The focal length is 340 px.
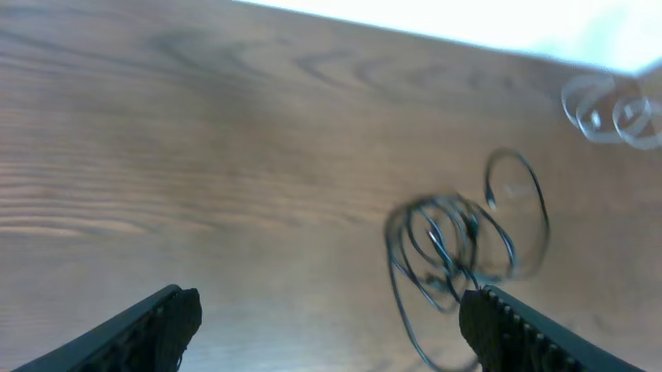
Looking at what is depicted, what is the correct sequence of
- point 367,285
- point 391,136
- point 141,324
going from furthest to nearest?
point 391,136
point 367,285
point 141,324

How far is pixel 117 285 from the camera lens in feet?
1.171

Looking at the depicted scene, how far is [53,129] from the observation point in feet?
1.240

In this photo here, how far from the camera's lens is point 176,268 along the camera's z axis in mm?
381

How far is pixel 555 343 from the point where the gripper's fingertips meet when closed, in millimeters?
54

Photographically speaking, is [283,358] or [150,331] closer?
[150,331]

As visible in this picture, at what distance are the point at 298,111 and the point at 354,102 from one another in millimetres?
95

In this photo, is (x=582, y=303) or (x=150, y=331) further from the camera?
(x=582, y=303)

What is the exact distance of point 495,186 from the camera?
581 millimetres

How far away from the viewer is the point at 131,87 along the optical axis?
16.60 inches

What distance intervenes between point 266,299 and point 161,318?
1.117 feet

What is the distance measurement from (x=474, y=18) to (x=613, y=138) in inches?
17.56

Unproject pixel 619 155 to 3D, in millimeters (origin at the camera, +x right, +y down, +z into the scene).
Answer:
(630, -68, 733)

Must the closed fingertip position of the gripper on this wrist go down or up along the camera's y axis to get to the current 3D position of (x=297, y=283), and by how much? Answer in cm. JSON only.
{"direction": "down", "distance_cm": 8.8}

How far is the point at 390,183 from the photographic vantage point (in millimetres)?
511

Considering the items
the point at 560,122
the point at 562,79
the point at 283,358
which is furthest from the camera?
the point at 562,79

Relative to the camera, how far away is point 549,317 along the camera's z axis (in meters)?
0.540

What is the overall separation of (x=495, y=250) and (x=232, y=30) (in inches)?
21.00

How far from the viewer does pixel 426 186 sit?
532mm

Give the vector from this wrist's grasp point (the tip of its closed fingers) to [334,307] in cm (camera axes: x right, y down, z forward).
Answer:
(0.2, 12.1, 33.3)

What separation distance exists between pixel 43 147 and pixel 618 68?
3.759 feet

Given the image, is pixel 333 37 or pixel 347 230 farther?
pixel 333 37

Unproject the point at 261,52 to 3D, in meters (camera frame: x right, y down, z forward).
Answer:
(-0.108, -0.200, 0.500)

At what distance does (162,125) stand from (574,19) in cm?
74.6

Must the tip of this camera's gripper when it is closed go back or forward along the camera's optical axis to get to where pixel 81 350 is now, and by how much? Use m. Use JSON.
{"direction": "back", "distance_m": 0.035}

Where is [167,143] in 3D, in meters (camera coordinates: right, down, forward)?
(-0.207, -0.054, 0.417)

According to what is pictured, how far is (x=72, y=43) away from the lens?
41.2 cm
